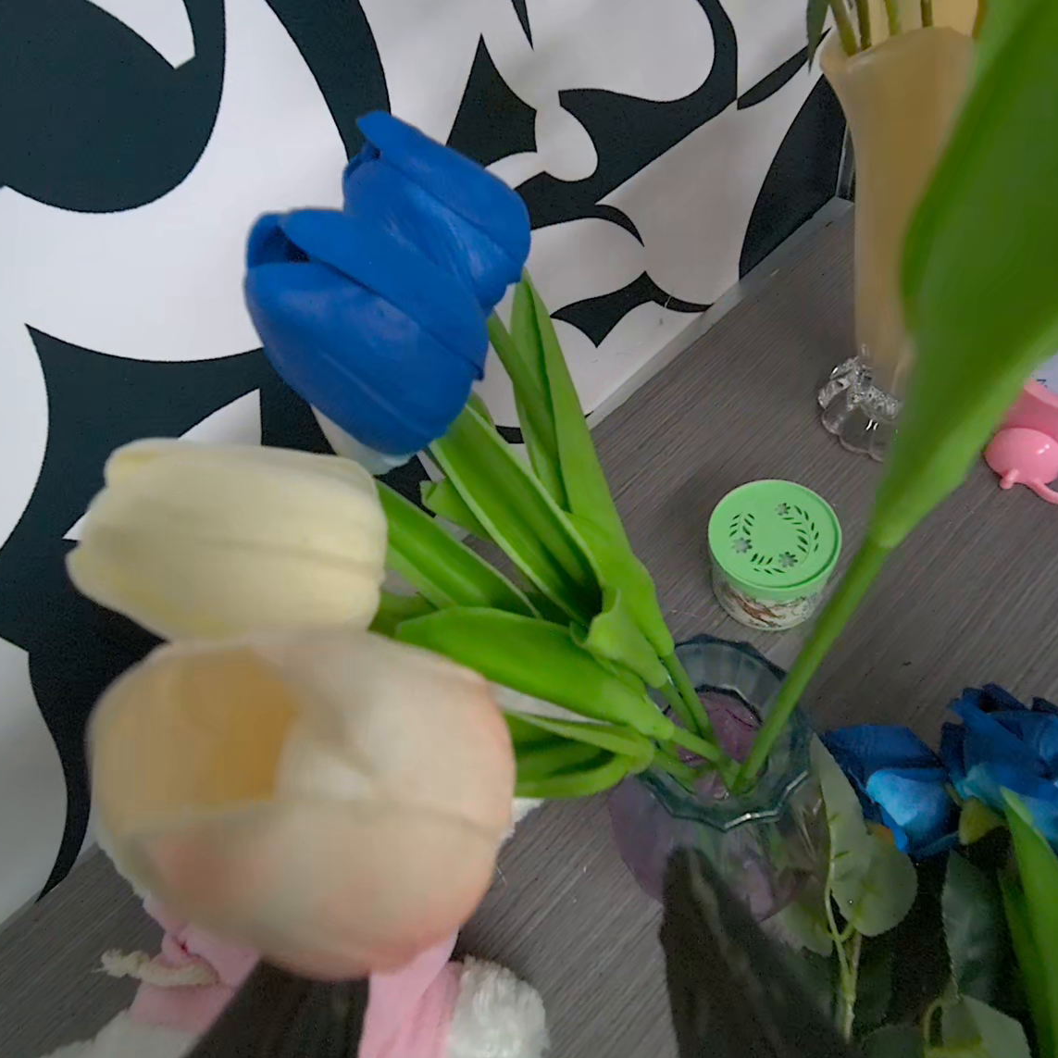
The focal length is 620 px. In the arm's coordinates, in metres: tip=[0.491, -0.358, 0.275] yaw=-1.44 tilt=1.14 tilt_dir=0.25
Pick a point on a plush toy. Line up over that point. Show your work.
Plush toy: pixel (468, 1028)
Spot straight below the gripper: (508, 885)
Offset right in the image ≈ -0.071 m
Offset up in the image ≈ -0.013 m
Image right, in the arm's axes = (cos(yaw), sin(yaw)) = (cos(-1.44), sin(-1.44)) = (0.130, -0.991)
Image up, in the arm's axes = (-sin(yaw), cos(yaw)) = (0.991, 0.130)
Move = offset right × image right + offset up × image up = -0.071 × (0.130, -0.991) + (-0.013) × (0.991, 0.130) = (-0.022, 0.069) m
Goal = tip + move = (0.491, -0.358) + (-0.022, 0.069) = (0.469, -0.289) m
Distance to move = √((-0.022)² + 0.069²) = 0.072 m
Lined up before the move (within 0.02 m)? 0.072 ≥ 0.02, so no
